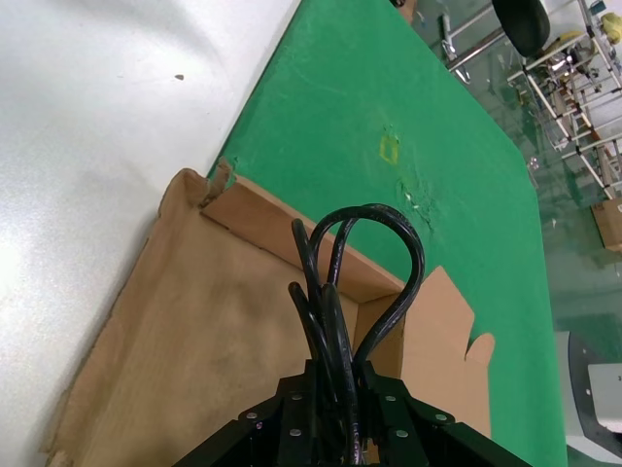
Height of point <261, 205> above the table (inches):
2.1
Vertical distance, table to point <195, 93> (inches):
0.0
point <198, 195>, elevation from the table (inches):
1.2
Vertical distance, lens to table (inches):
10.0
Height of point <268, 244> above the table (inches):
0.7
